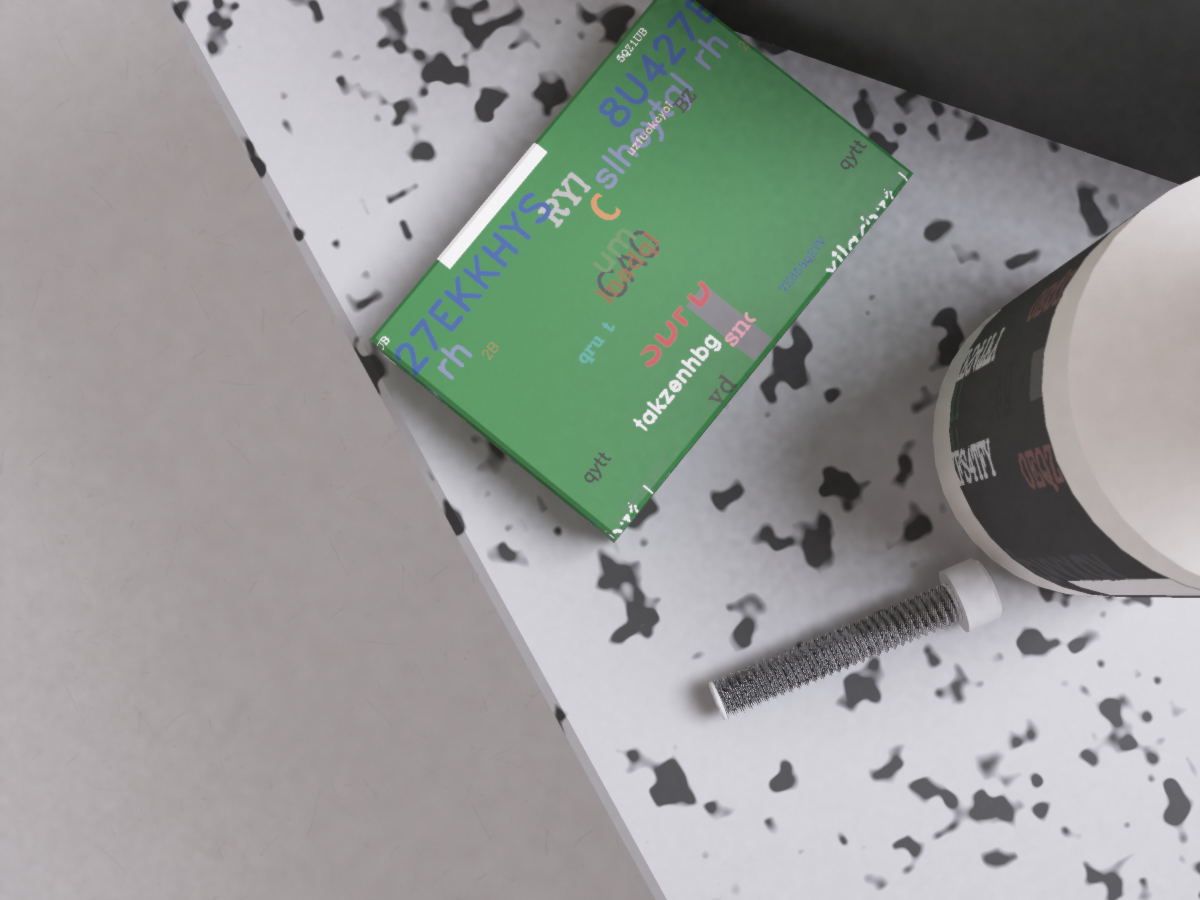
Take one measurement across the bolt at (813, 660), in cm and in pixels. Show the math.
True size ≈ 5.5 cm
Endpoints: (715, 702), (993, 585)
Apparent size = √((993 − 715)² + (702 − 585)²) = 302 px
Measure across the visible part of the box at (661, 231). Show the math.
True size ≈ 8.6 cm
Endpoints: (491, 441), (789, 75)
Apparent size = √((789 − 491)² + (441 − 75)²) = 472 px
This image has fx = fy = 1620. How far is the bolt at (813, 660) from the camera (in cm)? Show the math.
Depth = focal length × true size ÷ apparent size = 1620 × 5.5 ÷ 302 = 29.5 cm
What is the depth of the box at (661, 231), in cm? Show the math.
Depth = focal length × true size ÷ apparent size = 1620 × 8.6 ÷ 472 = 29.5 cm
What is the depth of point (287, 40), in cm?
31.9
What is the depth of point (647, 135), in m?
0.295
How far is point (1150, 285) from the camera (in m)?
0.215
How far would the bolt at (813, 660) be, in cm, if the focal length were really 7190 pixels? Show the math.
Depth = focal length × true size ÷ apparent size = 7190 × 5.5 ÷ 302 = 130.9 cm
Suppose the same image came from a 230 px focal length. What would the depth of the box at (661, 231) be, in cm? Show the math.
Depth = focal length × true size ÷ apparent size = 230 × 8.6 ÷ 472 = 4.2 cm
